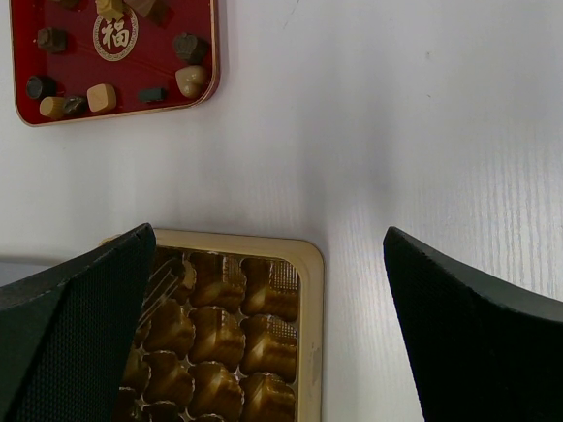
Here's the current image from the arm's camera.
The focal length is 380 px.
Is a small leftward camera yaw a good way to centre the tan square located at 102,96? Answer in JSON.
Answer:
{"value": "yes"}
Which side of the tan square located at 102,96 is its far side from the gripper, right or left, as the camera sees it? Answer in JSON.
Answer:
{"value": "left"}
